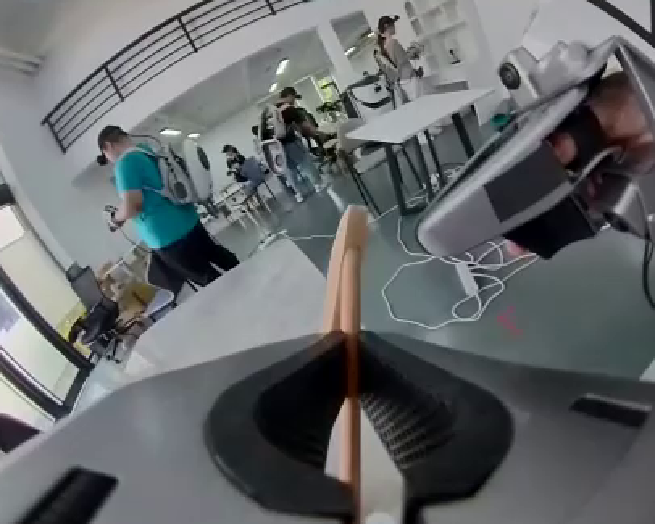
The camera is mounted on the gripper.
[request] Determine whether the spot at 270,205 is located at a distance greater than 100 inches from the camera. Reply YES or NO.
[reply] YES
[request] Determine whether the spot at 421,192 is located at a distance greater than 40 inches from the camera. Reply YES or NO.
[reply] YES
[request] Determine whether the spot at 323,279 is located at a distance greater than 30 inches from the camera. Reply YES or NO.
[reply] NO
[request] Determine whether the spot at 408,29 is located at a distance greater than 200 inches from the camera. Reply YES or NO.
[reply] NO
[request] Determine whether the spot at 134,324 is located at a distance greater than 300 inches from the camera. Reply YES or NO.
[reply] NO
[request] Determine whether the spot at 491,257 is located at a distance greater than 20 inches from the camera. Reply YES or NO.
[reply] YES
